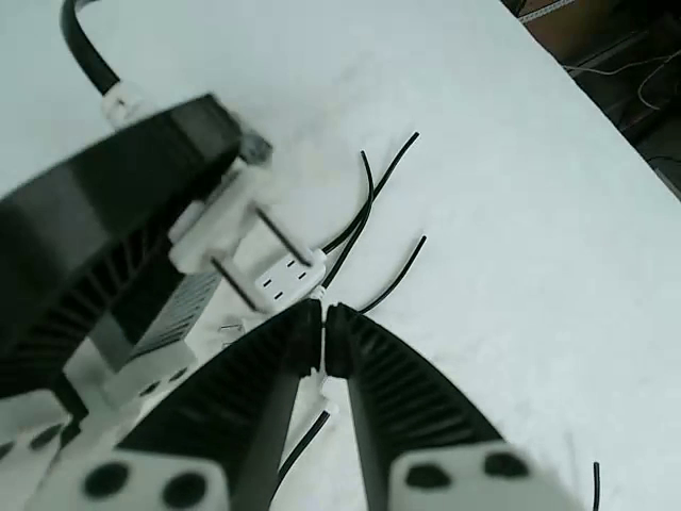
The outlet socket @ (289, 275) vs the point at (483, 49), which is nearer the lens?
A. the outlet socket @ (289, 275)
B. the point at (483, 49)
A.

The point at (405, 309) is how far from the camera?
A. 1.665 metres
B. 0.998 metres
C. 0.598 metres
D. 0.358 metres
D.

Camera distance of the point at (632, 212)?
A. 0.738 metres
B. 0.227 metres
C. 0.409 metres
C.

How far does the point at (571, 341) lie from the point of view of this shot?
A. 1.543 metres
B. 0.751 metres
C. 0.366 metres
C.

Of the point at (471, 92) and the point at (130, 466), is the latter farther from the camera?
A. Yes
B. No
B.

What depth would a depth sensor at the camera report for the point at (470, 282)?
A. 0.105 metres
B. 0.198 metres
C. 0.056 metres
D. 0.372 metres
D.

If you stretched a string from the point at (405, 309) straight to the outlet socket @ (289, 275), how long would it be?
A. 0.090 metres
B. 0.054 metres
A.

